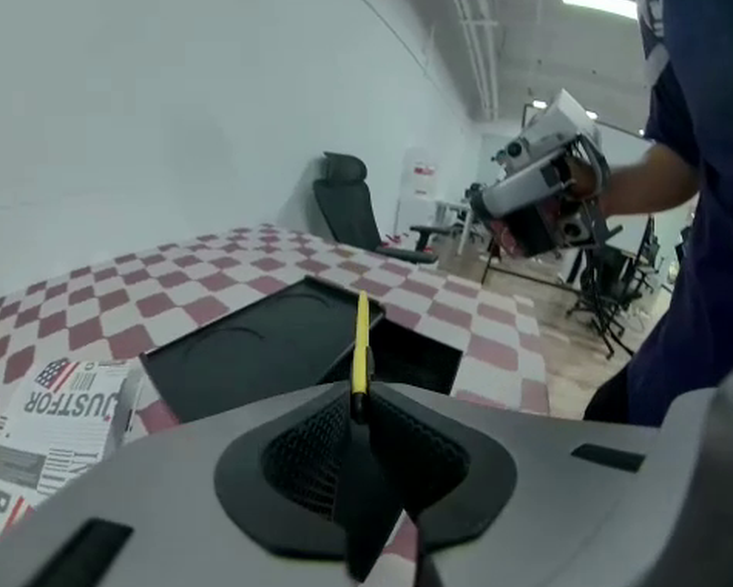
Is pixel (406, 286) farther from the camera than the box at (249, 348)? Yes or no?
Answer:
Yes.
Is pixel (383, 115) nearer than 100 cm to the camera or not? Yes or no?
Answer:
No.
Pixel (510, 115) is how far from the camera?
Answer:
3.509 m.
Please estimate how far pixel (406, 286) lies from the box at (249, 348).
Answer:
0.387 m.
